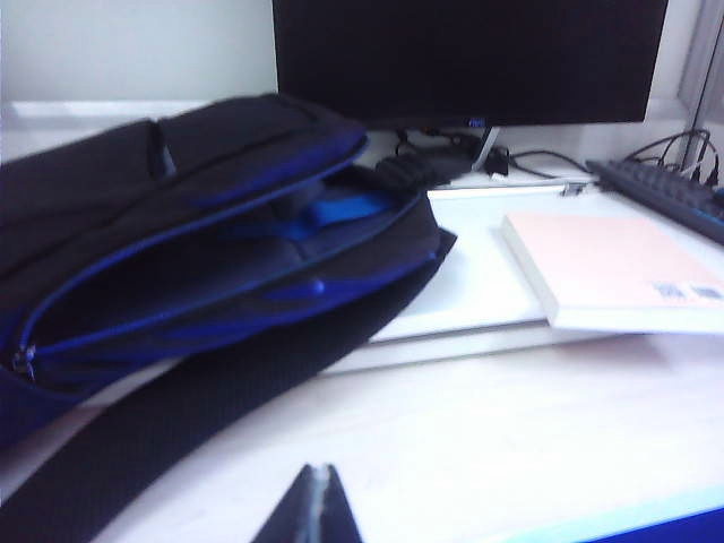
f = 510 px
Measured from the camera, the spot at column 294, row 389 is 16.0 in away.
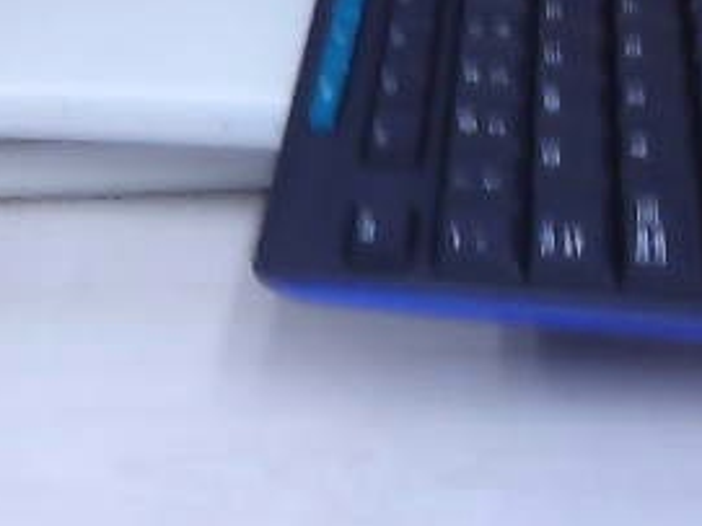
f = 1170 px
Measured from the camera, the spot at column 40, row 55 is 13.5 in away.
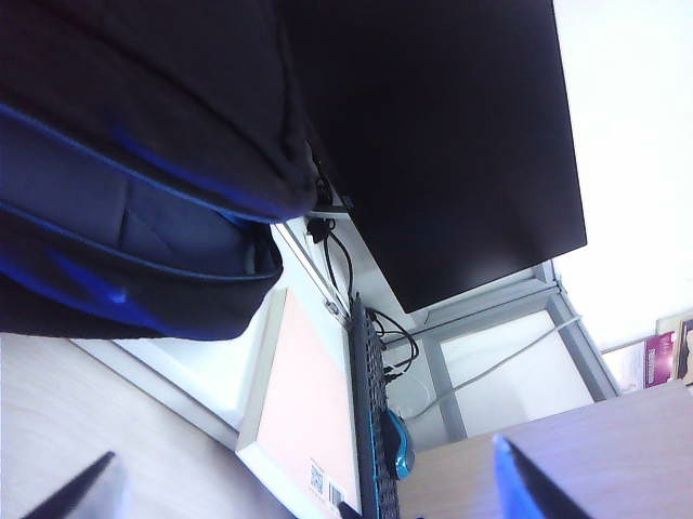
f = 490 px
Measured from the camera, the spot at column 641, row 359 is 49.4 in away.
